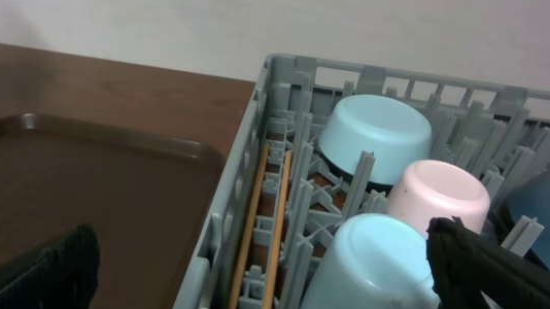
Please say if the light blue cup seen at (376, 125) is on the left or right of the tool. right
If the gripper moves 10 centimeters in the direction it points, is it still short of the brown tray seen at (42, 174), or not? Write 1 for yes and 0 for no. 1
How far do I need to slide sideways to line up with the brown tray in cm? left 22.6 centimeters
What is the depth gap between the gripper fingertips and the light blue cup seen at (376, 125), along the approach direction only in cm? 22.3 centimeters
Tell me whether the jaws would still fall short of the pink cup seen at (438, 191) once pushed 20 centimeters along their axis. Write 1 for yes and 0 for no. 0
